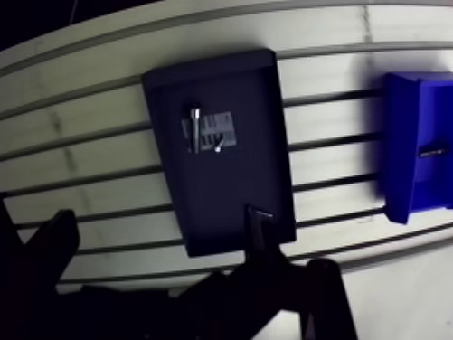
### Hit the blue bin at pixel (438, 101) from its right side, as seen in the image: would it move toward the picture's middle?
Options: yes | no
yes

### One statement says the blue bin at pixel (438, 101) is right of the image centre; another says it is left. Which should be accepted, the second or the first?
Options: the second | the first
the first

